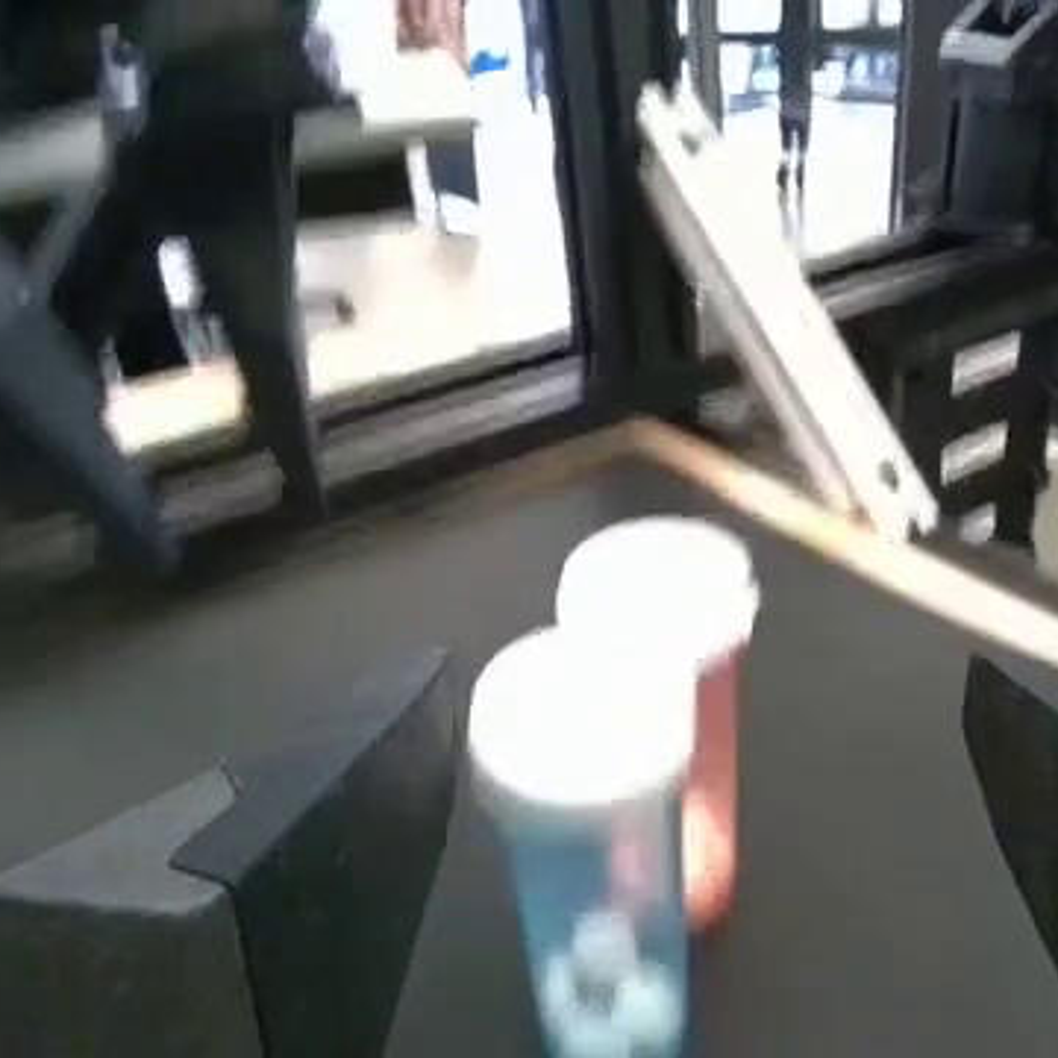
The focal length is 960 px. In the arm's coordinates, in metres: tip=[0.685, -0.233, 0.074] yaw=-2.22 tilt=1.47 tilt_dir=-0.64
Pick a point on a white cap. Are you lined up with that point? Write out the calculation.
White cap: at (659, 592)
Spot straight below the gripper: (708, 728)
Error right in the picture ≈ -0.005 m
Error up in the picture ≈ 0.028 m
Picture right, in the arm's axes = (cos(yaw), sin(yaw)) = (cos(-2.22), sin(-2.22)) = (-0.605, -0.797)
Picture up, in the arm's axes = (-sin(yaw), cos(yaw)) = (0.797, -0.605)
Move = error right · picture right + error up · picture up = -0.005 · (-0.605, -0.797) + 0.028 · (0.797, -0.605) = (0.025, -0.013) m
Goal = tip + move = (0.685, -0.233) + (0.025, -0.013) = (0.710, -0.246) m
Distance to move = √(0.025² + (-0.013)²) = 0.028 m
Lined up (within 0.02 m)? 0.028 ≥ 0.02, so no
